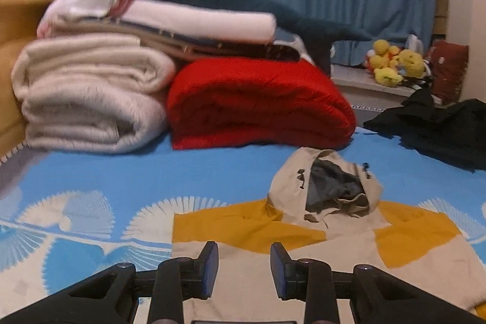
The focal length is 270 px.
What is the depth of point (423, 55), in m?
1.39
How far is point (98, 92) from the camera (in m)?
0.66
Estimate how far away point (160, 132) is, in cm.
78.6
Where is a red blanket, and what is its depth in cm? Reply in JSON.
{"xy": [230, 101], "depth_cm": 70.7}
